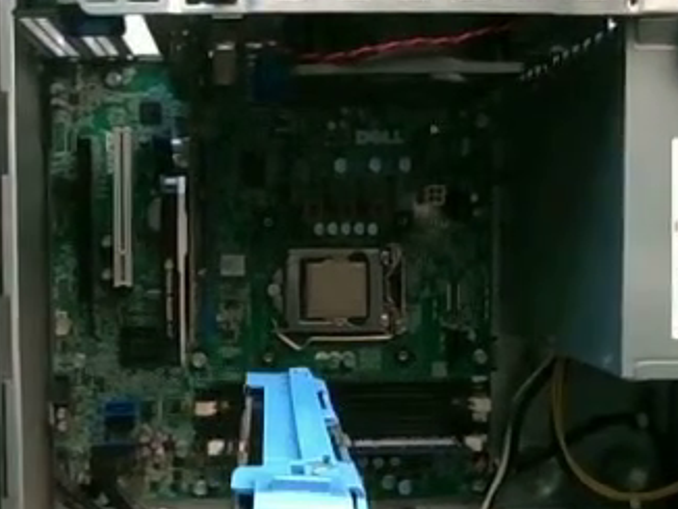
Depth estimate for point [25, 109], please. Use m. No need to be exact.
=> 0.41
What's the as-the-crow-flies distance from point [518, 339] to point [543, 389] (m)? No need to be exact.
=> 0.03
How far away does point [475, 273] sit from the point where this was shot (m)? No need to be exact.
=> 0.47
From point [373, 281], how far is point [475, 273] (m)? No need to be exact.
=> 0.06
For this image, determine the depth of point [595, 30]. Use m. No need to be exact.
=> 0.35
Camera-to-point [543, 389] range (m)? No need to be exact.
=> 0.48
Is point [518, 339] in excess of 0.7 m from the lens?
=> no
